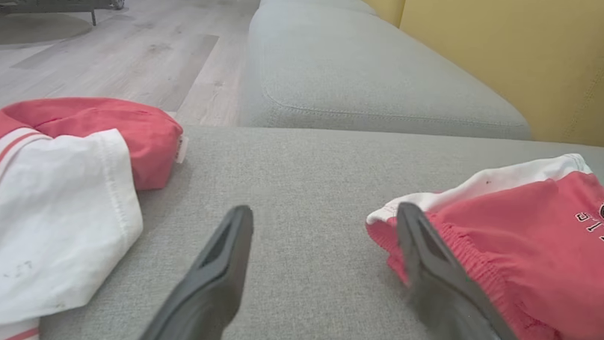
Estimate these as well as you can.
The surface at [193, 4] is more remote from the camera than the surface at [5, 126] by 9.9 ft.
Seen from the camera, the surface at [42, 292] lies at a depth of 0.6 ft.
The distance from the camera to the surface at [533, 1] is 2.6 ft.
